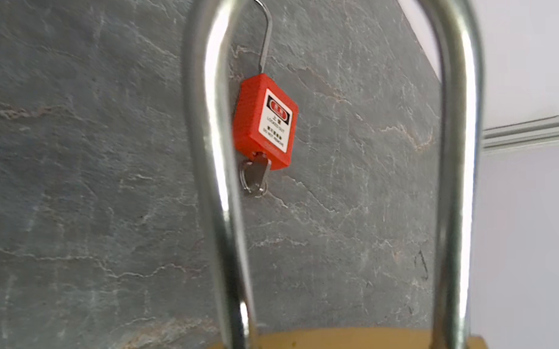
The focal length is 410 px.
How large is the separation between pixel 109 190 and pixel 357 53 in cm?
29.5

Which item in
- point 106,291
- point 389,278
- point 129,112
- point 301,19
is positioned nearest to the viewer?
point 106,291

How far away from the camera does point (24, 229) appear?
17.6 centimetres

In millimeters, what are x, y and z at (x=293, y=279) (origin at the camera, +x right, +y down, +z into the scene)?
(12, 71, 297)

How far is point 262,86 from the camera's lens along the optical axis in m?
0.266

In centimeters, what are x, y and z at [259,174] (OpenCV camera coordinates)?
(-1.0, 0.0, 26.9)

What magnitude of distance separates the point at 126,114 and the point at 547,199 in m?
0.732

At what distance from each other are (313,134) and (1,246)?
224 mm

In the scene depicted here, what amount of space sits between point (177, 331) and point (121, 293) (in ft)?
0.120

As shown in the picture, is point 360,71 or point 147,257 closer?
point 147,257

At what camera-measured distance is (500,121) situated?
0.748m

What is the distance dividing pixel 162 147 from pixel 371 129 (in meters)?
0.251

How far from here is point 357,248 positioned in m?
0.374

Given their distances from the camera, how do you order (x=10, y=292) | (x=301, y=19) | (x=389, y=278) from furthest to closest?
(x=389, y=278)
(x=301, y=19)
(x=10, y=292)

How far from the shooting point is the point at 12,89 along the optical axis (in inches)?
7.11

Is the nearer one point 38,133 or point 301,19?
point 38,133

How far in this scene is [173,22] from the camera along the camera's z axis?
0.245 m

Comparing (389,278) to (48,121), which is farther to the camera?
(389,278)

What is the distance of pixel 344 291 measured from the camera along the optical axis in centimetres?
34.7

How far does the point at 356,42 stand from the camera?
420 mm

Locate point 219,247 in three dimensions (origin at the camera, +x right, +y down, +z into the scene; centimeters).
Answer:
(-1.0, 1.2, 7.4)

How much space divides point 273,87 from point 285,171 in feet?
0.197

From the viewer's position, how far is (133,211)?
21.1 cm
